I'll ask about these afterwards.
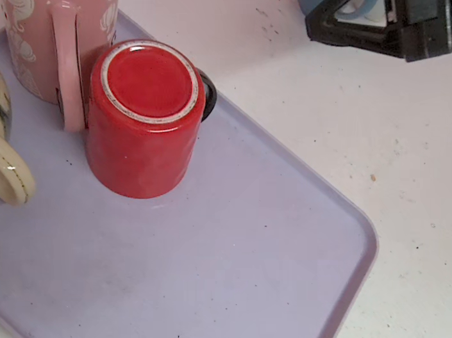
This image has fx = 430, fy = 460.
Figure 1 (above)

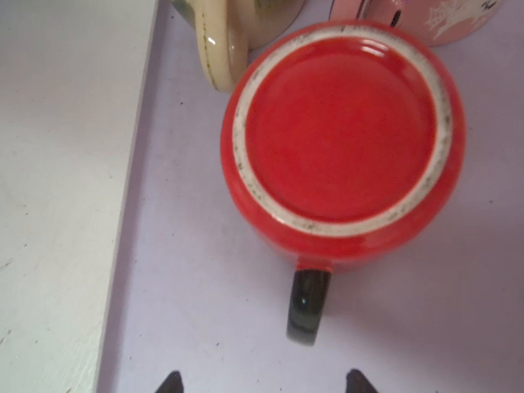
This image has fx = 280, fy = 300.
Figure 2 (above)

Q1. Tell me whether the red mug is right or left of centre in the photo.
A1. right

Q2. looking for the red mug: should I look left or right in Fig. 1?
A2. left

